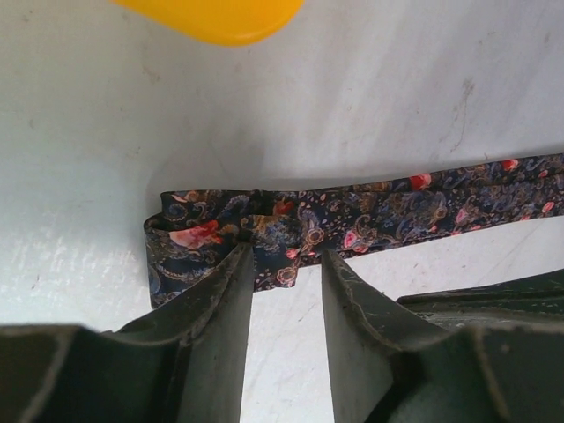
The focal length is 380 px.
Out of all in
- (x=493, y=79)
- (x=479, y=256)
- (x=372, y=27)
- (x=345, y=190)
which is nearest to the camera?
(x=372, y=27)

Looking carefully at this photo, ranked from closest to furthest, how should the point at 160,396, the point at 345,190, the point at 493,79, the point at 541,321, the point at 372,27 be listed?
1. the point at 160,396
2. the point at 541,321
3. the point at 372,27
4. the point at 345,190
5. the point at 493,79

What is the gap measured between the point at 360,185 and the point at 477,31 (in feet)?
0.333

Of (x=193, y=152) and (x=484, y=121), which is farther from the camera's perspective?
(x=484, y=121)

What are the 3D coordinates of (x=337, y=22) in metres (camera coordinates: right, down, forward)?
(0.022, -0.077, 0.153)

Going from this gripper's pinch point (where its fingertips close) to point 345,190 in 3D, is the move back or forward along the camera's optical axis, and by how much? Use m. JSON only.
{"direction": "forward", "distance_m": 0.037}

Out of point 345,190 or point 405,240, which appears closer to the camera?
point 345,190

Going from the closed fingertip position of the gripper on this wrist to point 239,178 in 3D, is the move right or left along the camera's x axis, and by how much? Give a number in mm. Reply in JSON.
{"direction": "left", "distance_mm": 19}

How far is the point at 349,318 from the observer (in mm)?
88

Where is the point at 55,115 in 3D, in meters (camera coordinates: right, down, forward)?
(-0.070, -0.030, 0.118)

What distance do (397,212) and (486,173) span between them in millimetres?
86

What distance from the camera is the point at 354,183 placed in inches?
7.63

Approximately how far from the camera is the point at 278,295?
19.9 cm

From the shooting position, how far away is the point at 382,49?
0.169m

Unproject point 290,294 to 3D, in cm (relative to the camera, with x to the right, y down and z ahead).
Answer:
(0.5, 4.5, 20.3)

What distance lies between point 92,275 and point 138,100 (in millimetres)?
68

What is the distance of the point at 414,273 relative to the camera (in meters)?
0.256

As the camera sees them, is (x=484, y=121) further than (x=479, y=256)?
No

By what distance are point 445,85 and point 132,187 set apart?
6.44 inches

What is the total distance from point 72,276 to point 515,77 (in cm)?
25.8

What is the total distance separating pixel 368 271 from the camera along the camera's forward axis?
0.753 ft

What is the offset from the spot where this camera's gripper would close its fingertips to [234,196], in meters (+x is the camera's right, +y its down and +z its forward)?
(-0.020, -0.024, 0.004)

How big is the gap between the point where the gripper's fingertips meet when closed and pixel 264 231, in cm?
1.3

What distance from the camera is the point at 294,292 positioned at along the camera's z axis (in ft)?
0.669

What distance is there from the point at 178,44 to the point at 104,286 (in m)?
0.095

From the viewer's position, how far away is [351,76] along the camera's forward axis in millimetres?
167

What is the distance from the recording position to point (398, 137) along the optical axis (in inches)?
7.73
